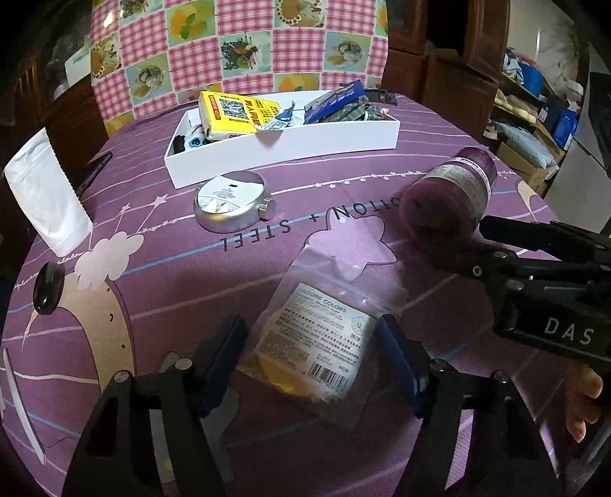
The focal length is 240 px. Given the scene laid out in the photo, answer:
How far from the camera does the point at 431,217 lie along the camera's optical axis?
0.445 ft

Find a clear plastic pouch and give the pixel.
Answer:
[325, 337]

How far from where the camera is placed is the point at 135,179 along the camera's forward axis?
0.769 feet

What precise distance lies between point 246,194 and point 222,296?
79 mm

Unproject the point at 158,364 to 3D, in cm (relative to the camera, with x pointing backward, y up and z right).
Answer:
(-10.4, -6.3, -8.8)

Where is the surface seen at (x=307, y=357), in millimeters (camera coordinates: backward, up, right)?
(-109, -50, -2)

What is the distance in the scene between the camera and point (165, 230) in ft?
0.564

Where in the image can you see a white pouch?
(46, 195)

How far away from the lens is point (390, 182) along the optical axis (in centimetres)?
21.4

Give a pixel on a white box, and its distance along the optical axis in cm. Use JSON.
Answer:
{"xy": [290, 145], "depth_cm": 22.0}

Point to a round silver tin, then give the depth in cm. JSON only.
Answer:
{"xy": [231, 206], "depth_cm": 16.0}

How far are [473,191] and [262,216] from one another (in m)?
0.152

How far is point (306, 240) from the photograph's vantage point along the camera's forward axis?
0.164 m

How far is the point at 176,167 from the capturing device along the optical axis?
0.625 feet

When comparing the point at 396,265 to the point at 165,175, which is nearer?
the point at 396,265

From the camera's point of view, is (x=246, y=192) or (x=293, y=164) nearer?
(x=246, y=192)

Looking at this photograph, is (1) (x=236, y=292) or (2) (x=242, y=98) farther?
(2) (x=242, y=98)

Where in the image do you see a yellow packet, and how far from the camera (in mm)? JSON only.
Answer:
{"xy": [233, 113], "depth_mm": 191}

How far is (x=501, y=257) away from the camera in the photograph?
0.244 ft

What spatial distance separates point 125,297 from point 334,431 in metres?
0.162

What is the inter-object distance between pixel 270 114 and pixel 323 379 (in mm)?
255

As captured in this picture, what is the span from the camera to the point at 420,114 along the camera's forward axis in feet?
1.307
